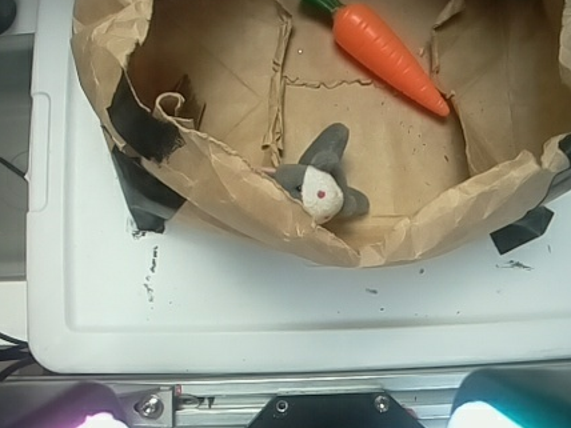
(1) If I'm looking through this camera, how far away is the surface at column 64, row 6?
A: 22cm
B: 50cm
C: 33cm
Solution: C
(2) What's the depth to the surface at column 194, row 87?
A: 17cm
B: 30cm
Solution: B
(3) How far is the surface at column 194, row 87 to the surface at column 64, row 6?
A: 5cm
B: 9cm
C: 13cm
D: 6cm
Solution: C
(4) Looking at this photo, what's the depth of the surface at column 286, row 92?
A: 7cm
B: 31cm
C: 15cm
Solution: B
